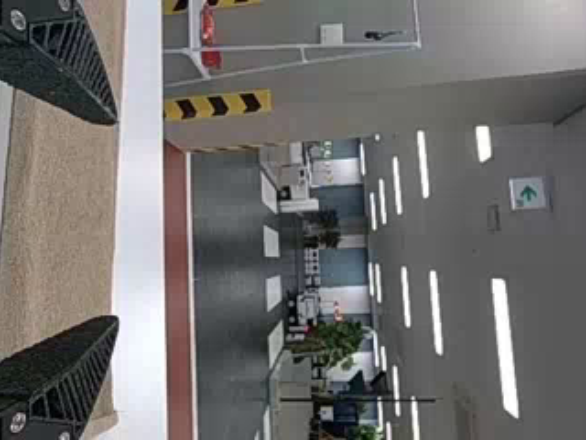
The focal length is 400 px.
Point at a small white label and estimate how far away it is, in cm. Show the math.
Position in the image: (528, 187)
Endpoints: (512, 194), (545, 191)
Size in pixels = sqrt((545 - 512)**2 + (194 - 191)**2) = 33 px
True size ~ 22.6 cm
Depth = focal length * true size / size in pixels = 400 * 22.6 / 33 = 273.9 cm
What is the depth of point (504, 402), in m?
3.712
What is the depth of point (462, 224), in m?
4.725
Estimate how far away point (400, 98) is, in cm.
222.0
